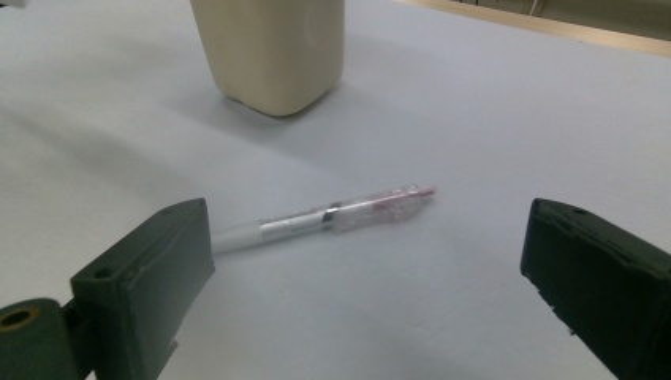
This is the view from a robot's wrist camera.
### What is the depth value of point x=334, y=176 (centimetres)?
21 cm

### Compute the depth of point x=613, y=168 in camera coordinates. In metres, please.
0.21 m

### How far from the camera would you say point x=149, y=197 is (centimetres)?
20 cm

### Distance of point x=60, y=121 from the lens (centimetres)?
25 cm

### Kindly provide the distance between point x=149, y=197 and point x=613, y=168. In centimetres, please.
28 cm

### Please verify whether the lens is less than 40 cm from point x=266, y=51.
yes

